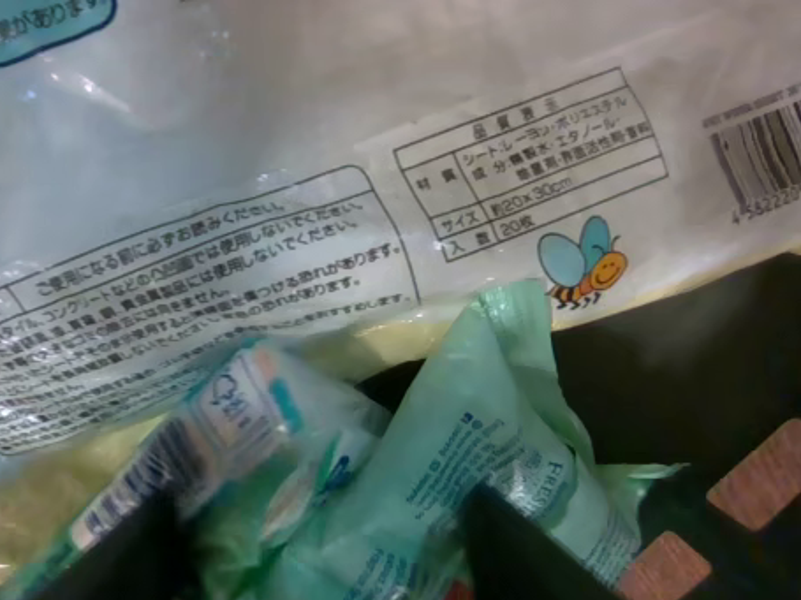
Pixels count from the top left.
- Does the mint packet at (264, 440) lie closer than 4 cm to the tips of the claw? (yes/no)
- yes
